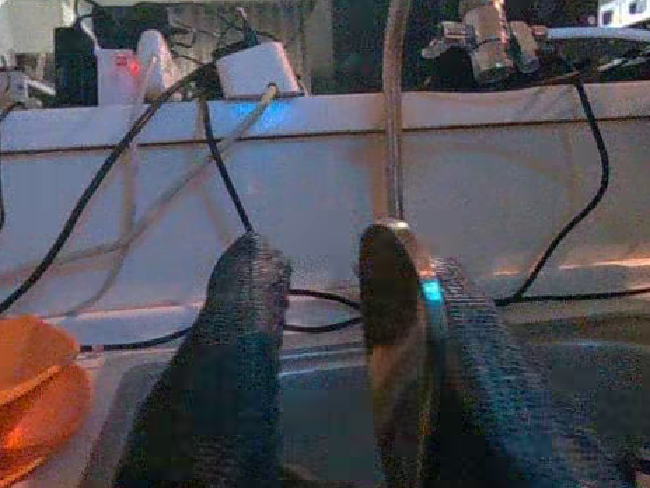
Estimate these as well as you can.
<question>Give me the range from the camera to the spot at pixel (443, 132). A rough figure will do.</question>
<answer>0.59 m</answer>
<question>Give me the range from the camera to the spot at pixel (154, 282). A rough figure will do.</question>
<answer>0.56 m</answer>
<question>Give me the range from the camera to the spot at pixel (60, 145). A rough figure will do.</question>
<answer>0.50 m</answer>
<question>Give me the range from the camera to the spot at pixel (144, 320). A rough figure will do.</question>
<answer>0.55 m</answer>
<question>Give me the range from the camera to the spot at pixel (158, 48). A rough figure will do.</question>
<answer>0.53 m</answer>
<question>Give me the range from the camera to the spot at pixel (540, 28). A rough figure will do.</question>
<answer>0.36 m</answer>
